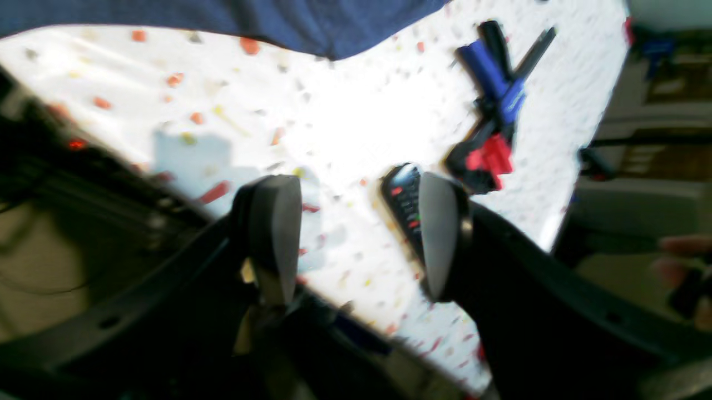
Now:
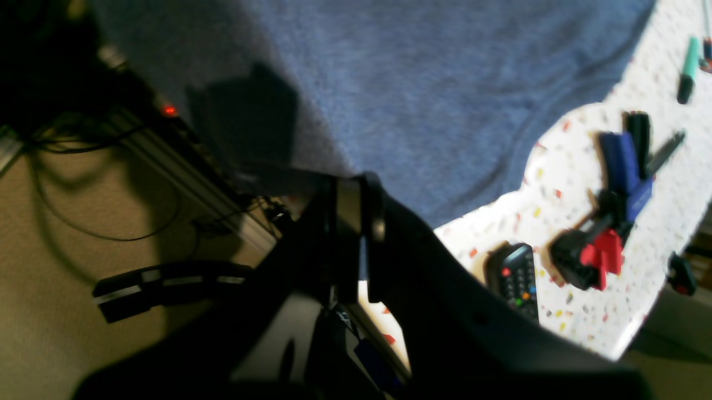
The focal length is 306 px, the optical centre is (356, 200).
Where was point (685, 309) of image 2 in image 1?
[627, 202]
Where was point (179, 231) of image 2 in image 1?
[130, 264]
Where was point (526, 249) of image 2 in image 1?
[412, 166]
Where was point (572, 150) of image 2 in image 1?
[436, 70]
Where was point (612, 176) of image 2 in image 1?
[483, 85]
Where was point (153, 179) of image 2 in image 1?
[85, 220]
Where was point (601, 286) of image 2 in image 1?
[499, 188]
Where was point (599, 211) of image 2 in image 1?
[482, 120]
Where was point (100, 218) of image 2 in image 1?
[40, 274]
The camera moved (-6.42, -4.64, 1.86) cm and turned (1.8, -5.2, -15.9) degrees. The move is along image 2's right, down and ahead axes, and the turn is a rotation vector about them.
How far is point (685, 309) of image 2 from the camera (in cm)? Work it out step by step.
Match in image 1: (627, 202)
Lens distortion: too large to triangulate
Estimated depth ≈ 120.8 cm
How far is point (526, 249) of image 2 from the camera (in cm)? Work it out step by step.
Match in image 1: (412, 166)
Lens distortion: small
Without the rotation = (412, 166) rotated by (-1.8, 5.2, 15.9) degrees = (447, 196)
Disparity in x = 447 - 526 = -79 px
Pixels from centre = 447 - 356 = 91 px
Depth = (focal length * move right - pixels from centre * move ahead) / disparity = (306 * (-6.42) - 91 * 1.86) / (-79) = (-1964.52 - 169.26) / (-79) = -2133.78 / (-79) = 27.0 cm
